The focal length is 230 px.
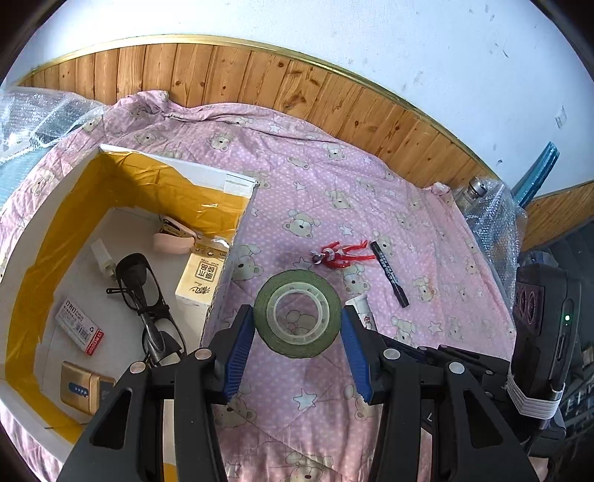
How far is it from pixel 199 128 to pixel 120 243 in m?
0.338

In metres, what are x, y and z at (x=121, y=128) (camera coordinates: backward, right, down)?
(-0.344, -0.400, -0.280)

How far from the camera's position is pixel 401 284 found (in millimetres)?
390

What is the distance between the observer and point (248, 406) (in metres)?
0.204

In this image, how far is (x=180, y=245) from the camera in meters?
0.266

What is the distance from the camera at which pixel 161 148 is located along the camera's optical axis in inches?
14.20

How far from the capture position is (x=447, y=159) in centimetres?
58.7

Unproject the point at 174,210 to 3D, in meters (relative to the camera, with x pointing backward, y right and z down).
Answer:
(-0.272, -0.164, -0.055)

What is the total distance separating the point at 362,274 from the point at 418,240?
22.8cm

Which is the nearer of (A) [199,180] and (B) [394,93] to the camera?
(A) [199,180]

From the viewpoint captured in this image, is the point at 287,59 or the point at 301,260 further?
the point at 287,59

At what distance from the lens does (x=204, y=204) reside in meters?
0.260

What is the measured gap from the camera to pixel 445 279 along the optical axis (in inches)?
17.91

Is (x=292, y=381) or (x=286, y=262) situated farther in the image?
(x=286, y=262)

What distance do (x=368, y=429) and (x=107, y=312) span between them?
13.96 inches

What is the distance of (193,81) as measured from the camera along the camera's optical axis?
0.396m

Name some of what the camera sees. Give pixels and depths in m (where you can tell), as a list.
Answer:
- open box (229, 266)
- stapler (174, 237): 0.264 m
- pink quilt (334, 208): 0.447 m

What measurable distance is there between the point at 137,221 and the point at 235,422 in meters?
0.296
